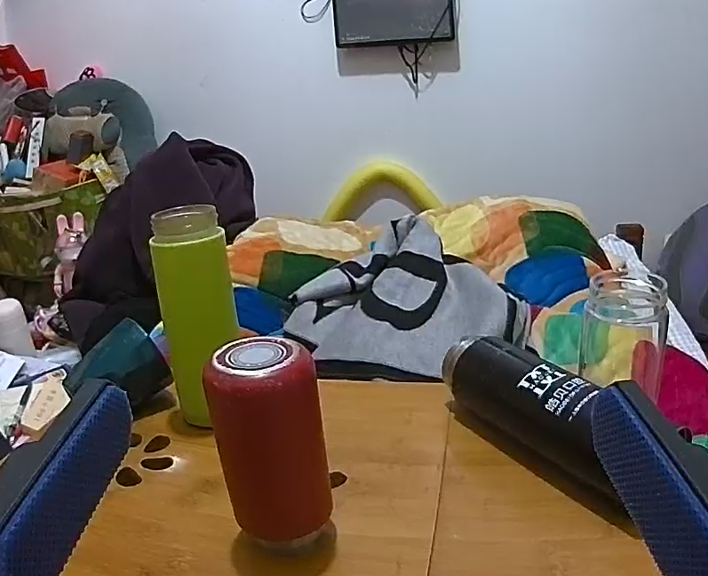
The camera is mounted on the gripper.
Need depth of the point at (289, 16) from the camera. Answer in centimetres.
About 175.8 centimetres.

is there a black flask here
Return a boolean.
True

The point at (167, 563) — depth? Answer in centimetres.
About 29.8 centimetres.

Using depth, how far is the colourful quilt at pixel (512, 257) from the point at (322, 499)? Answer in centimetres.
About 79.2 centimetres.

